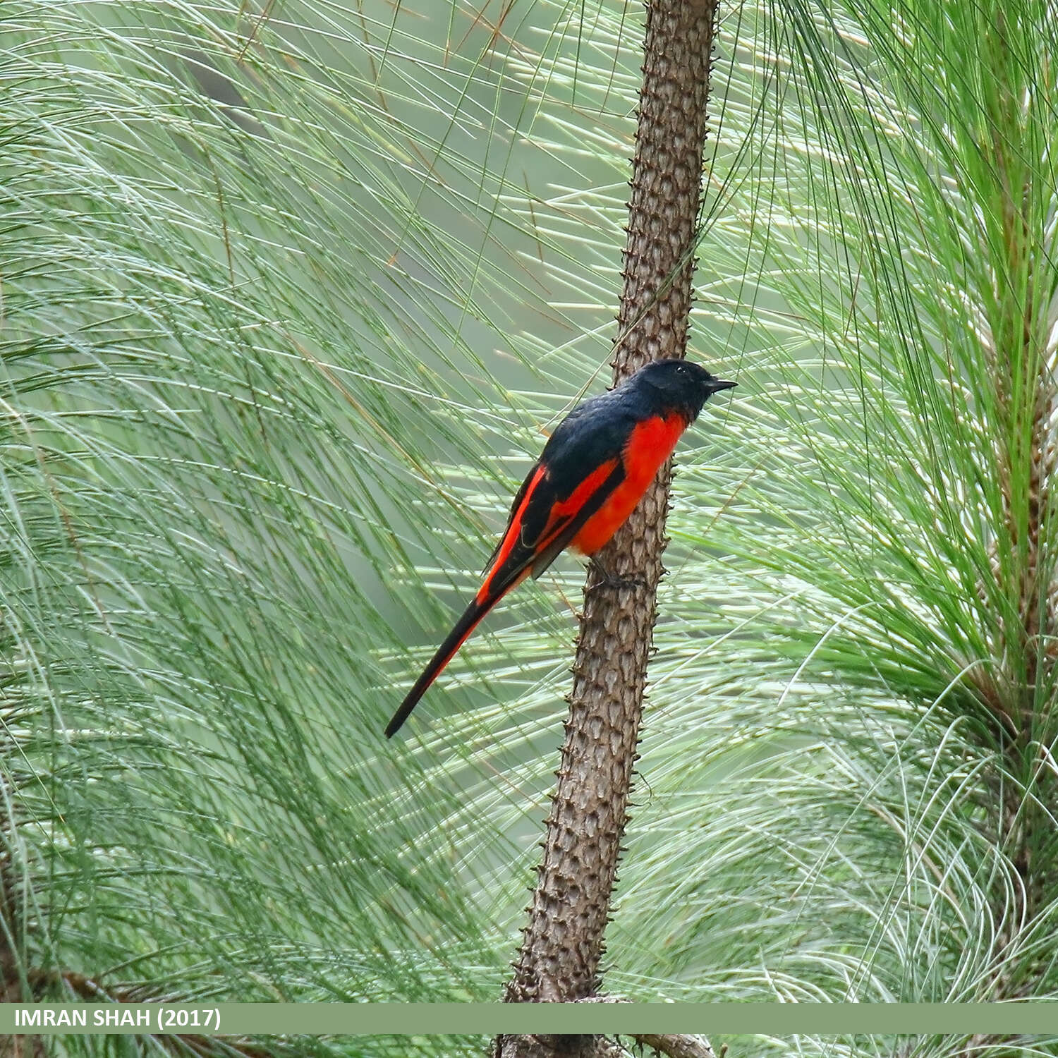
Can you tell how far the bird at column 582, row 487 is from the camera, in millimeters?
670 millimeters
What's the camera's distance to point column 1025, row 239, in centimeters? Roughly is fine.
69 centimeters
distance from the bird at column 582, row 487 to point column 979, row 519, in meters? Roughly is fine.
0.15 meters
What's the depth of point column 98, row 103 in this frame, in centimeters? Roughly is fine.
61 centimeters
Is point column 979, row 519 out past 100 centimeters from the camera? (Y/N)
N
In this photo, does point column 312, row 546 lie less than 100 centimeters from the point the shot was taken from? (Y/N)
Y
